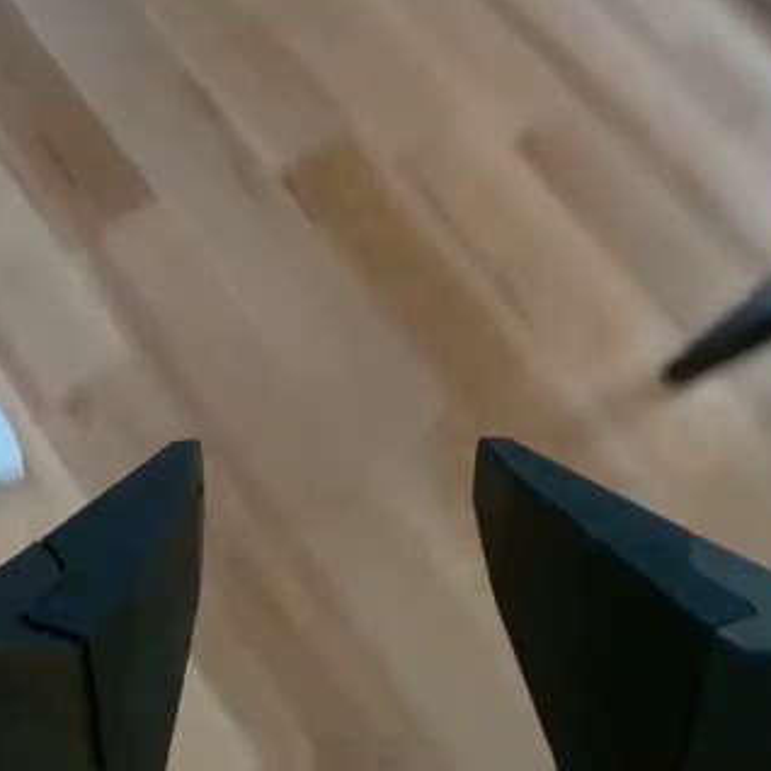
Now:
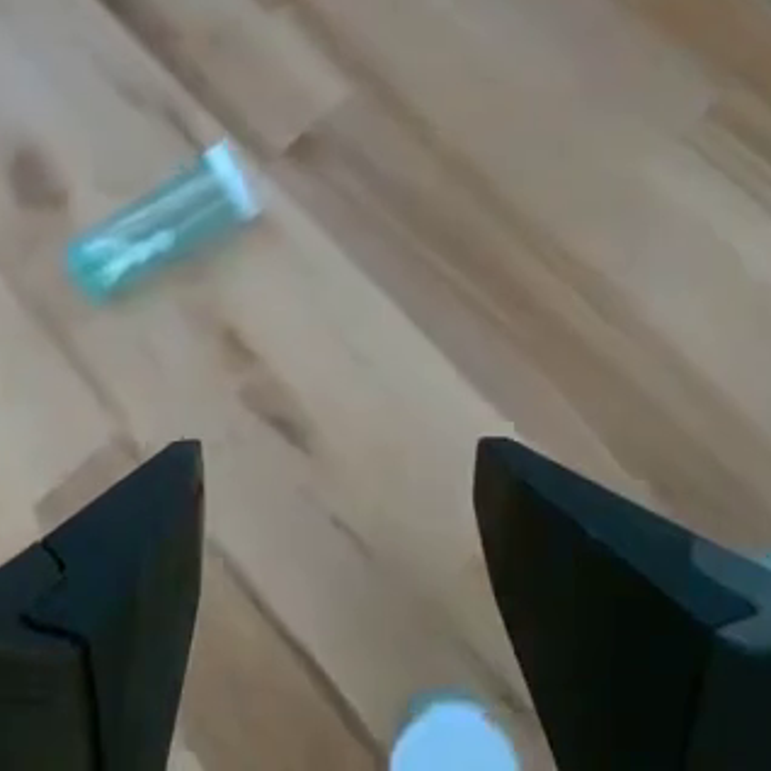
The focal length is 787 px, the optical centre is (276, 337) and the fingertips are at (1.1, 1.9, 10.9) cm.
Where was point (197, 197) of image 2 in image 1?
out of view
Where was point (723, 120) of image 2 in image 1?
[446, 434]
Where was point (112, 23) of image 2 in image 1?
out of view
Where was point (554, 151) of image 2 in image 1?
[304, 442]
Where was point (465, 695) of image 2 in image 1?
out of view
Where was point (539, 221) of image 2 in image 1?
[282, 510]
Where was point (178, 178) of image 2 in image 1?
out of view
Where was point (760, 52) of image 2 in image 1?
[483, 376]
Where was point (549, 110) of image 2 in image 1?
[306, 400]
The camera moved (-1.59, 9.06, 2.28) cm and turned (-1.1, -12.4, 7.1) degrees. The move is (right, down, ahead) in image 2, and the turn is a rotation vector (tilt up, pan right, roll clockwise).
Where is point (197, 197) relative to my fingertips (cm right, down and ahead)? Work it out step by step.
Same point in image 1: out of view, so can't triangulate
Depth: about 26.8 cm
Right of the camera = (x - centre x) * depth / focal length = (197 - 276) * 26.8 / 787 = -2.7 cm
Down from the camera = (y - centre y) * depth / focal length = (197 - 337) * 26.8 / 787 = -4.8 cm
From the fingertips = (right, down, depth) - fingertips = (-2.7, -4.8, 26.8) - (1.1, 1.9, 10.9) = (-3.8, -6.7, 15.9) cm
Between the fingers? no
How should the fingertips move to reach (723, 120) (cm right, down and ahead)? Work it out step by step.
Same point in image 1: (446, 434)
Lens distortion: small
Without the rotation = (446, 434) rotated by (1.1, 12.4, -7.1) degrees = (646, 391)
Parallax in y = 391 - 120 = 271 px
Pixels from centre = 391 - 337 = 54 px
Depth = (focal length * move down - pixels from centre * move ahead) / parallax = (787 * 9.06 - 54 * 2.28) / 271 = (7130.22 - 123.12) / 271 = 7007.1 / 271 = 25.9 cm
Right of the camera: about 14.9 cm
Down from the camera: about -7.2 cm
From the fingertips = (right, down, depth) - fingertips = (14.9, -7.2, 25.9) - (1.1, 1.9, 10.9) = (13.8, -9.1, 15.0) cm
Between the fingers? no
